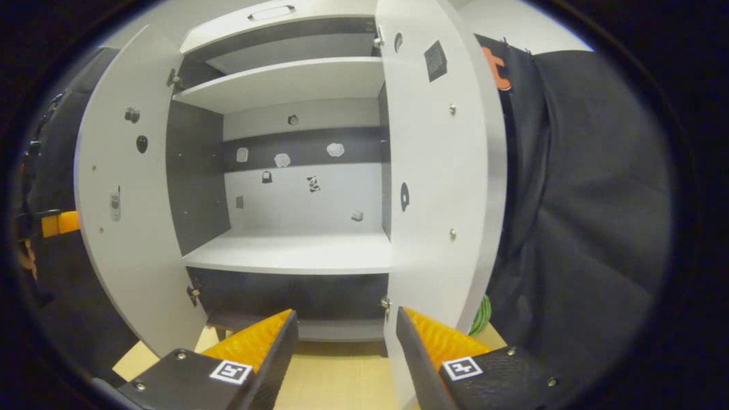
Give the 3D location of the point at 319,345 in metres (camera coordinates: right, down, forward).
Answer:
(-0.121, 0.458, 0.502)

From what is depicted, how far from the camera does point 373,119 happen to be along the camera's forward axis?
1.850 ft

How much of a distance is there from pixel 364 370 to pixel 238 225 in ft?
2.00

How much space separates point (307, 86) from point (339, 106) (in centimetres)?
12.8

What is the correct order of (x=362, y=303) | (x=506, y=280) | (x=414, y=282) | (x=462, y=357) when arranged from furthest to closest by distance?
(x=506, y=280)
(x=362, y=303)
(x=414, y=282)
(x=462, y=357)

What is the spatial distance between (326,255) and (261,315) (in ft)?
0.87

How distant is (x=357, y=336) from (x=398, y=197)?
0.39 meters

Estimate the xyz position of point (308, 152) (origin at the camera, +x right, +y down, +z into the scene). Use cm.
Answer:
(-14.9, -16.4, 57.0)

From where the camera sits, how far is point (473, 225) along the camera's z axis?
0.402 feet

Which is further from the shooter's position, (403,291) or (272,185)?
(272,185)

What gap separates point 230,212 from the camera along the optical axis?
0.58 metres

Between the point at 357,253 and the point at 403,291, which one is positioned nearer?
the point at 403,291

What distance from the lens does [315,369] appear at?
1.393 ft

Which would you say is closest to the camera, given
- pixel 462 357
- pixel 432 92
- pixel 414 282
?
pixel 462 357

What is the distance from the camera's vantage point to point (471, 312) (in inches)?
4.89

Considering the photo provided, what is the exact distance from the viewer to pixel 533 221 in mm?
787

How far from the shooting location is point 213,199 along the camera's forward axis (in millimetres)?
502

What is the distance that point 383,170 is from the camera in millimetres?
567

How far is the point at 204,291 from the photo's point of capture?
0.41 m

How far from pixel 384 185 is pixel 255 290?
471mm

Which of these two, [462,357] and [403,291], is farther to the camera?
[403,291]

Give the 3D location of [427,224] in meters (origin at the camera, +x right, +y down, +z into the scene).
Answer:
(0.062, 0.021, 0.208)

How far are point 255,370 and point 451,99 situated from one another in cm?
21.1
